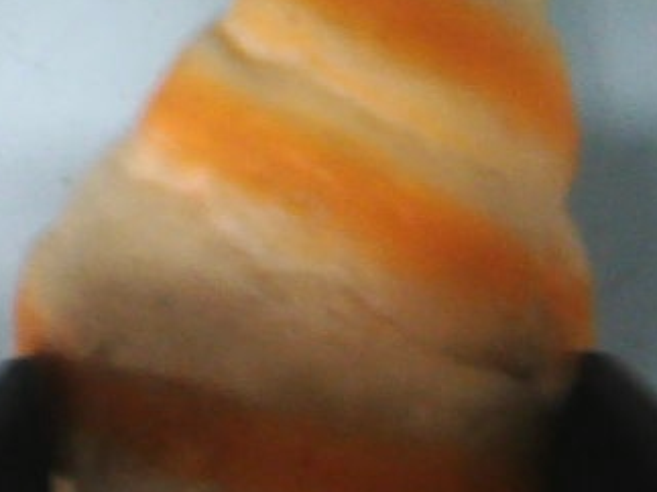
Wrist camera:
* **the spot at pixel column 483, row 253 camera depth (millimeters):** 113
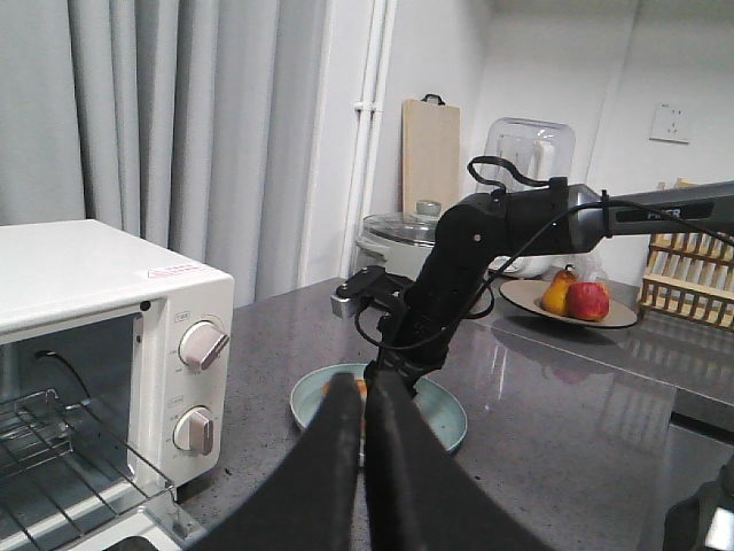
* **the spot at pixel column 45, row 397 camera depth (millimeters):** 483
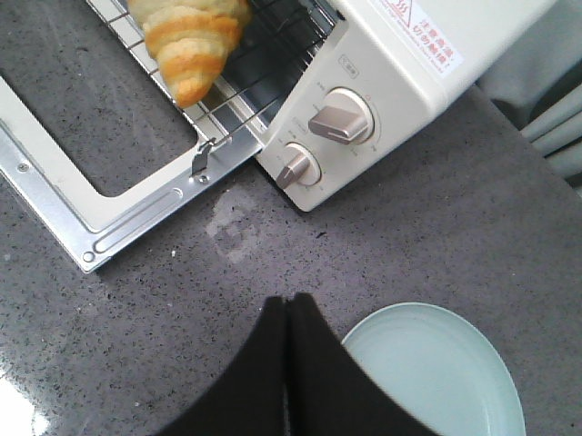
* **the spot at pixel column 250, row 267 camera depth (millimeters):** 379
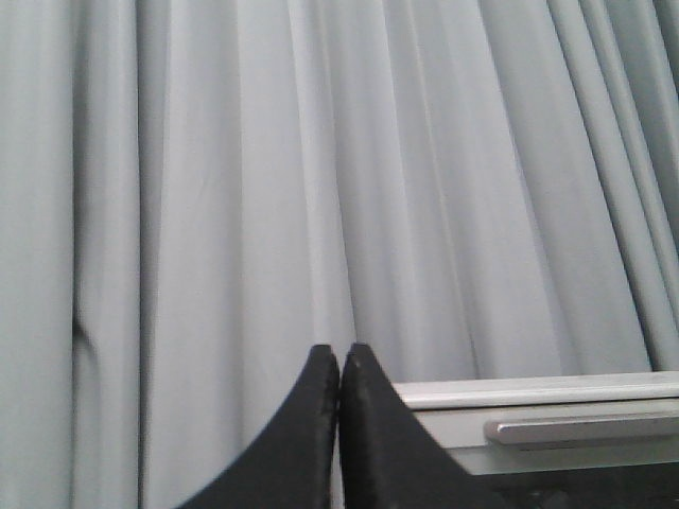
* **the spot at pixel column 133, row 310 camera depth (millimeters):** 645
